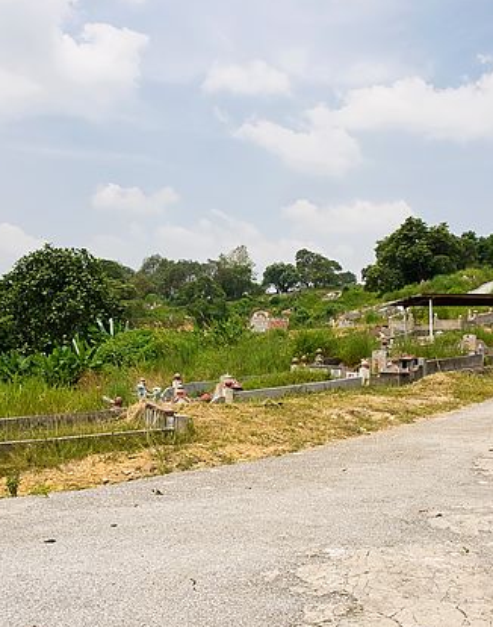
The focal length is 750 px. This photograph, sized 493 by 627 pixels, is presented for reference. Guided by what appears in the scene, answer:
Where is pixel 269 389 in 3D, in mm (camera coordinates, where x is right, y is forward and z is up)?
(369, 11715, -1190)

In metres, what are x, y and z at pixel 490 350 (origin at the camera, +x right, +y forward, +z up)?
(6.24, 18.90, -0.95)

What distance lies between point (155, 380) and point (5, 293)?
11.1 meters

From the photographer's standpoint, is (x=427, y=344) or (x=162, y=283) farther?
(x=162, y=283)

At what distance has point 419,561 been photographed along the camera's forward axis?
4119 millimetres

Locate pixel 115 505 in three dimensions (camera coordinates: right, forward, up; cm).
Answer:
(-98, 574, -144)

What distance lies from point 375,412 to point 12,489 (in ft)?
19.1

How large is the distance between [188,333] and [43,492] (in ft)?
44.3

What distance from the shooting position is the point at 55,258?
22476mm

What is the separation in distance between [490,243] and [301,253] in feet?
89.2

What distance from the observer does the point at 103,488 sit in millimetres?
6361

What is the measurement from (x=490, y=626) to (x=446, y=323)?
70.3 ft

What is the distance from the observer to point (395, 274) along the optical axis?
44973 mm

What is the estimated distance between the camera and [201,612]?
3470 mm

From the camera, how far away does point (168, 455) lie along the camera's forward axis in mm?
7501

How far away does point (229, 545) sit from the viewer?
178 inches

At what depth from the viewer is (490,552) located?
14.0 feet

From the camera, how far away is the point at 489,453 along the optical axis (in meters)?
7.66

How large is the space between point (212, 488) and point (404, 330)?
1652cm

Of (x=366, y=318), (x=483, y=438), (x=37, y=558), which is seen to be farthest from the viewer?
(x=366, y=318)

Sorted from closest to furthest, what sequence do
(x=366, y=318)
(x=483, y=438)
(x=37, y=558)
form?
(x=37, y=558), (x=483, y=438), (x=366, y=318)

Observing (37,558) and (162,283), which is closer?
(37,558)

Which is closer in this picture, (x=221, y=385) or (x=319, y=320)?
(x=221, y=385)
